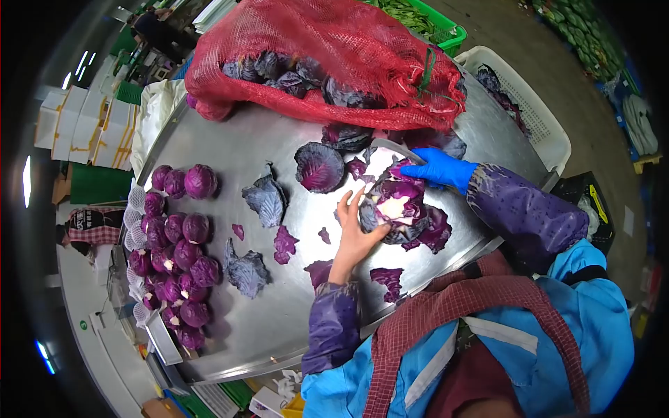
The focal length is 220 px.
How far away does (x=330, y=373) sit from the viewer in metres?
0.216

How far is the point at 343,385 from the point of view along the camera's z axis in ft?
0.658

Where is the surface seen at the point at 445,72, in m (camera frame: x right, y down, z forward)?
(0.222, -0.300, 0.345)

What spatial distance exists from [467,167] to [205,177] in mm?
636

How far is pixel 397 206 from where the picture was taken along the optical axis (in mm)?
354

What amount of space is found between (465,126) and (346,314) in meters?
0.482

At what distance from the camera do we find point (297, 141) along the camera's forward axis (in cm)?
52.8

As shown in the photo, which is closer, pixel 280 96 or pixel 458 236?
pixel 280 96

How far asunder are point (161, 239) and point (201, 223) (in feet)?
0.653

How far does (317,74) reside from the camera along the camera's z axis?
42.4 centimetres

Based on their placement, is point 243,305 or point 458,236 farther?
point 243,305

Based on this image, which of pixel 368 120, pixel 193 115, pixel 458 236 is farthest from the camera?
pixel 193 115

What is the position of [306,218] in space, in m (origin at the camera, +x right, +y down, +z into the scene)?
(-0.084, 0.014, 0.513)

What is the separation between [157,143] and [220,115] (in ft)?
1.687

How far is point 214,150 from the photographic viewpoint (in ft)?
2.062

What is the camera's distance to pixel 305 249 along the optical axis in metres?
0.511

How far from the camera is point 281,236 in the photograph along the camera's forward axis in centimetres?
52.1

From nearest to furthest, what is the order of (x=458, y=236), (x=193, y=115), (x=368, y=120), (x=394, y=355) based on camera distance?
1. (x=394, y=355)
2. (x=368, y=120)
3. (x=458, y=236)
4. (x=193, y=115)

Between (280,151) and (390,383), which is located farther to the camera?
(280,151)

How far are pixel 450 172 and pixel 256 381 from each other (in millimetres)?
2048

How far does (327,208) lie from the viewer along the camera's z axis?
1.651ft

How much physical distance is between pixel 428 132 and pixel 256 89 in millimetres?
393

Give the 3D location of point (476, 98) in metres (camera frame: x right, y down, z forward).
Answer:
(0.342, -0.292, 0.408)
